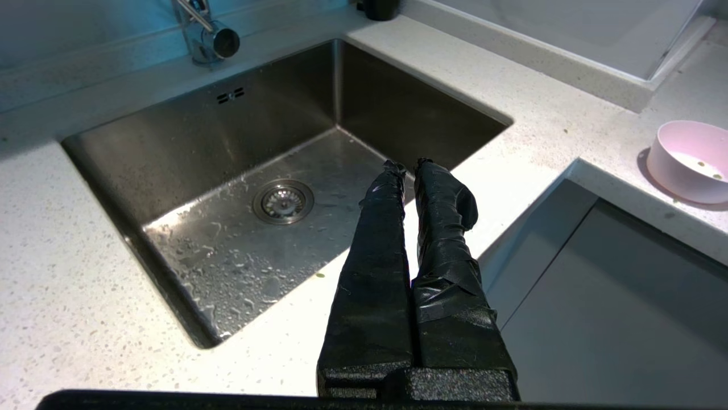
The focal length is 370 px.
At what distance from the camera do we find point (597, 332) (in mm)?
650

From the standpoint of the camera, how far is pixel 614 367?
664 mm

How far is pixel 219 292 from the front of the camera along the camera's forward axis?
56.0 cm

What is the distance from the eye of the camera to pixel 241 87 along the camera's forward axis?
2.059ft

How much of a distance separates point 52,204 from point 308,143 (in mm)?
484

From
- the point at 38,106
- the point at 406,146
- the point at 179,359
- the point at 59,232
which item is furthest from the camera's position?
the point at 406,146

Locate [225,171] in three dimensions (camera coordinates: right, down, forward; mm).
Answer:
(-265, -76, 696)

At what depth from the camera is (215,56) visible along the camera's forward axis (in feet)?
1.83

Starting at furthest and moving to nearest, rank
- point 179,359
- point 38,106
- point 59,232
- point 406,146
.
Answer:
point 406,146, point 38,106, point 59,232, point 179,359

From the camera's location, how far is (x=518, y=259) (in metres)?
0.69

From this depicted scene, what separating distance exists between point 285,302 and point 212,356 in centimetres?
7.1

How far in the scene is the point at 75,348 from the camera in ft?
0.97

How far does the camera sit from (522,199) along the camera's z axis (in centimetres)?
43.2

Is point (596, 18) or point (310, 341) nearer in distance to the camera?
point (310, 341)

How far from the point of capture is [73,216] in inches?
15.14

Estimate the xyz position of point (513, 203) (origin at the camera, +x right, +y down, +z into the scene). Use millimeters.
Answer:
(170, -10, 427)

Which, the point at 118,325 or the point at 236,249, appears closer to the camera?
the point at 118,325

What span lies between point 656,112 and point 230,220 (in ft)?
2.36

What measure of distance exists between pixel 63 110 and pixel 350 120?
19.50 inches

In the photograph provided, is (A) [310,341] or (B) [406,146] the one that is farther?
(B) [406,146]

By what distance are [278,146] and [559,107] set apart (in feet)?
1.68

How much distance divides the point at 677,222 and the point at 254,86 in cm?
64.6

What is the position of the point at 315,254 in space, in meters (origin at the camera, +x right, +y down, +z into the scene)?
(-0.085, 0.072, 0.622)
